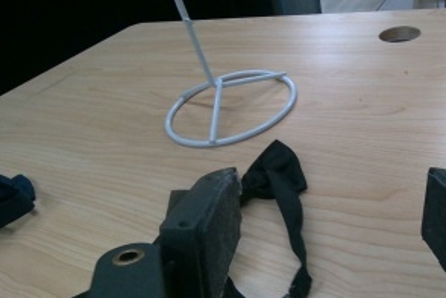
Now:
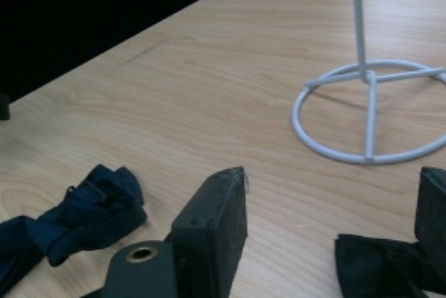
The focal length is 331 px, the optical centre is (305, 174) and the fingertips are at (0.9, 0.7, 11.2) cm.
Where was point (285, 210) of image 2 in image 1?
[147, 186]
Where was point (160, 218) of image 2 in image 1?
[48, 207]
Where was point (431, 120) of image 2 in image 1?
[268, 110]
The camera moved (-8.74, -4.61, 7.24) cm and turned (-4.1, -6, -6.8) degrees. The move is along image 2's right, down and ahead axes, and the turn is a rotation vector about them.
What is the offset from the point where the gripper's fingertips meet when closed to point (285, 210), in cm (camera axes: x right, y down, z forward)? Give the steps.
Match in image 1: (147, 186)
Lens distortion: small
Corrected for the turn = (147, 186) rotated by (4.1, 6, 6.8) degrees = (188, 146)
Disparity in x = 188 - 285 = -97 px
Pixels from centre = 188 - 305 = -117 px
Depth = (focal length * move right - pixels from centre * move ahead) / disparity = (331 * (-8.74) - (-117) * 7.24) / (-97) = (-2892.94 - (-847.08)) / (-97) = -2045.86 / (-97) = 21.1 cm
Right of the camera = (x - centre x) * depth / focal length = (285 - 305) * 21.1 / 331 = -1.3 cm
Down from the camera = (y - centre y) * depth / focal length = (210 - 174) * 21.1 / 331 = 2.3 cm
From the fingertips = (right, down, depth) - fingertips = (-1.3, 2.3, 21.1) - (0.9, 0.7, 11.2) = (-2.2, 1.6, 9.9) cm
Would the fingertips close on that exact spot? no
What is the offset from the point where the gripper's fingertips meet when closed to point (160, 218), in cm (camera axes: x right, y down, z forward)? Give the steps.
Match in image 1: (48, 207)
Lens distortion: small
Corrected for the turn = (48, 207) rotated by (4.1, 6, 6.8) degrees = (99, 155)
Disparity in y = 155 - 218 = -63 px
Pixels from centre = 155 - 174 = -19 px
Depth = (focal length * move down - pixels from centre * move ahead) / disparity = (331 * (-4.61) - (-19) * 7.24) / (-63) = (-1525.91 - (-137.56)) / (-63) = -1388.35 / (-63) = 22.0 cm
Right of the camera = (x - centre x) * depth / focal length = (160 - 305) * 22.0 / 331 = -9.6 cm
Down from the camera = (y - centre y) * depth / focal length = (218 - 174) * 22.0 / 331 = 2.9 cm
From the fingertips = (right, down, depth) - fingertips = (-9.6, 2.9, 22.0) - (0.9, 0.7, 11.2) = (-10.5, 2.2, 10.8) cm
Would the fingertips close on that exact spot? no
